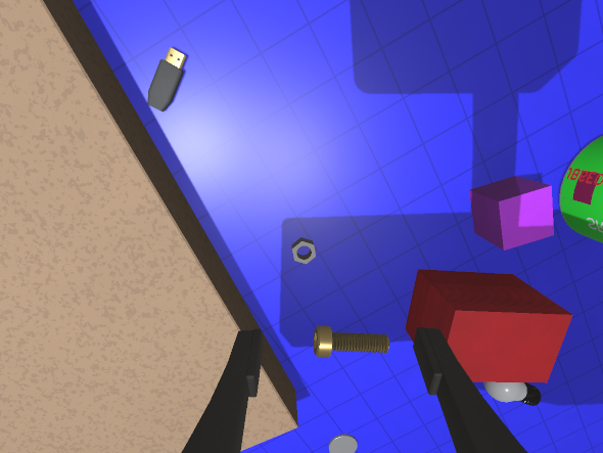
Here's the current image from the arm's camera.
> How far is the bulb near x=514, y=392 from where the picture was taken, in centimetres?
23cm.
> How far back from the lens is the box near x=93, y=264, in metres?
0.17m.
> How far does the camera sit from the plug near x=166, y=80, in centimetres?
17cm.
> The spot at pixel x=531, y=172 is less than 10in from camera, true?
Yes.
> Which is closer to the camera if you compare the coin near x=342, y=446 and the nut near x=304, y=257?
The nut.
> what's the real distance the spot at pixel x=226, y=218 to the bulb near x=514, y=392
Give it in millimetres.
219mm.
